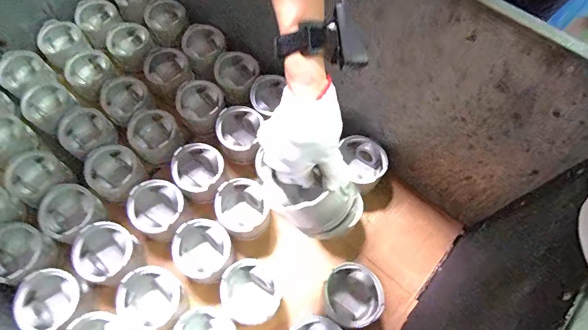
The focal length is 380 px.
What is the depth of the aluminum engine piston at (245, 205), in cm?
76.2
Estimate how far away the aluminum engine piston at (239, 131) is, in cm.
82.3
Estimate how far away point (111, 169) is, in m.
0.746
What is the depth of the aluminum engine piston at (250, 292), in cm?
69.5
